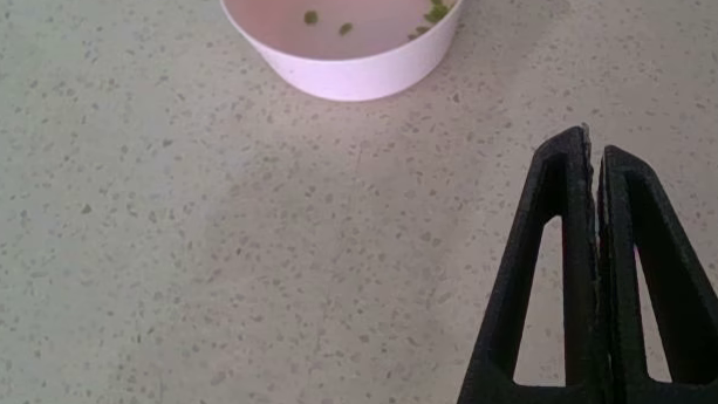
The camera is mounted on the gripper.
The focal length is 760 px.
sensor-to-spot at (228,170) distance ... 37.3 cm
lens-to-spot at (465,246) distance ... 33.1 cm
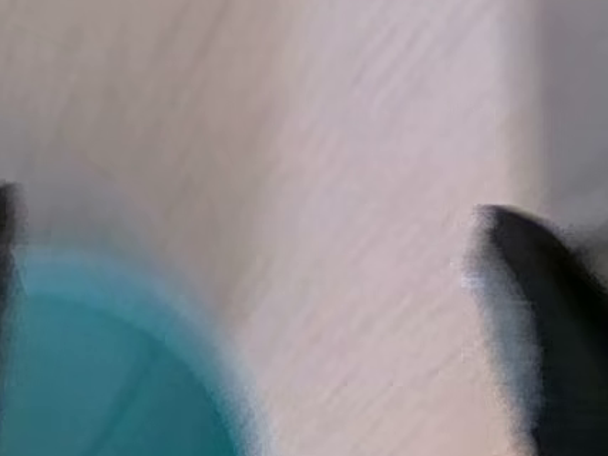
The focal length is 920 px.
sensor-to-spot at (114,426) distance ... 27.7 cm
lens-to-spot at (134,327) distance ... 27.4 cm
